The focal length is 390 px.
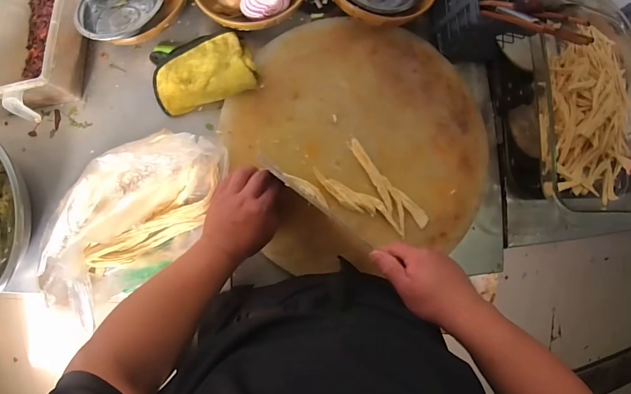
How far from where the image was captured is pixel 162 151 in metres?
0.468

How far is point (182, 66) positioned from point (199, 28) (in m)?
0.100

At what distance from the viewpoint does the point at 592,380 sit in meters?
1.541

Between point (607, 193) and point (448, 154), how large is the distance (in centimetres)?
29.9

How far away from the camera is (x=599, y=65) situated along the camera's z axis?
0.486 metres

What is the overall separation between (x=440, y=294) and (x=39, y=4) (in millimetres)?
786

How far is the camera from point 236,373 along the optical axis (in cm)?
29.4

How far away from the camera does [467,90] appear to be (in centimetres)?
61.8

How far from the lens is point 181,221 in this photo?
0.561 m

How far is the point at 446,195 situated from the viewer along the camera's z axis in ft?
1.971

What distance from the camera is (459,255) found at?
603mm

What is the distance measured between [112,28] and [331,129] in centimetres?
39.4

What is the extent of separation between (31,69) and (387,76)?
612mm

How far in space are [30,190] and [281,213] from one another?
448mm

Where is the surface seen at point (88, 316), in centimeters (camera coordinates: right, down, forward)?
(-27.8, 14.7, 40.8)

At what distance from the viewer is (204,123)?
1.932 ft

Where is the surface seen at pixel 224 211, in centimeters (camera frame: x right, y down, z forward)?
(-11.8, 1.8, 49.8)

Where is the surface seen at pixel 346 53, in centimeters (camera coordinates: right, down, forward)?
(5.1, -22.7, 59.1)
